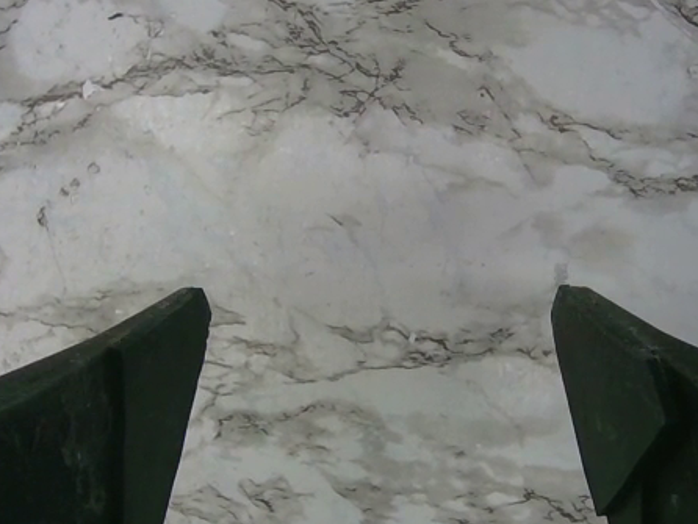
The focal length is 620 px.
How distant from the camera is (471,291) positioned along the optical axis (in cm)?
27.2

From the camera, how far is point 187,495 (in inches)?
12.30

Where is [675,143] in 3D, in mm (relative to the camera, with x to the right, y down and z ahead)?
(138, -50, 246)

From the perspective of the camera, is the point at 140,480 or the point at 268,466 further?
the point at 268,466

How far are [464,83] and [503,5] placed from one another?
3.7 cm

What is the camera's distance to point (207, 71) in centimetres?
28.2

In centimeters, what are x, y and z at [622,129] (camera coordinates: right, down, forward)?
(11.6, -5.6, 24.9)

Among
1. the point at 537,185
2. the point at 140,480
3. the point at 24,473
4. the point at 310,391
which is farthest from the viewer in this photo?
the point at 310,391

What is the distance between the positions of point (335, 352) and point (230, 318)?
0.052 meters

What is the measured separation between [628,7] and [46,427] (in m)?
0.256

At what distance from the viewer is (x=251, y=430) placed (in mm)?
301

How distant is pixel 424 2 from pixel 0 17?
20.1 cm

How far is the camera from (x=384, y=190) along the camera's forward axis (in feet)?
0.897

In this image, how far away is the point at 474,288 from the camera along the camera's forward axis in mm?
271

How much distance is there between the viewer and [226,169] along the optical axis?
0.287 metres

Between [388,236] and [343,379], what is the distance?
69mm

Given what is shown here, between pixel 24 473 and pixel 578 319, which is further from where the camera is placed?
pixel 578 319

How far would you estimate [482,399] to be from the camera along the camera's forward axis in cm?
27.7

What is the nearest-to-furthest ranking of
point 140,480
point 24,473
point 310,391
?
1. point 24,473
2. point 140,480
3. point 310,391

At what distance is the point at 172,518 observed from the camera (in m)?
0.316

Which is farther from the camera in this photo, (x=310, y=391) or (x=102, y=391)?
(x=310, y=391)

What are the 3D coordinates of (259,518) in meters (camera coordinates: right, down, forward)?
(-0.042, 0.122, 0.307)

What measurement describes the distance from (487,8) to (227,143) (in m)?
0.130
